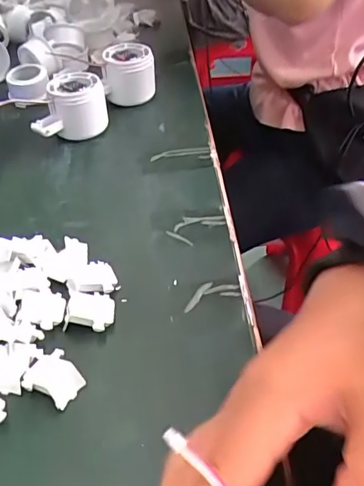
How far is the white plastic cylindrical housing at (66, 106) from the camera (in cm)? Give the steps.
Edges: (31, 123), (108, 123)
Actual size: about 8.0 cm
Size in pixels = 108 - 31 = 77 px
Focal length: about 490 px
Distance from the camera = focal length * actual size / size in pixels = 490 * 8.0 / 77 = 50.9 cm
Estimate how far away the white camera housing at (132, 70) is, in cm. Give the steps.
Edges: (129, 41), (129, 106)
Actual size: about 7.4 cm
Size in pixels = 106 - 41 = 65 px
Distance from the camera = focal length * actual size / size in pixels = 490 * 7.4 / 65 = 55.8 cm
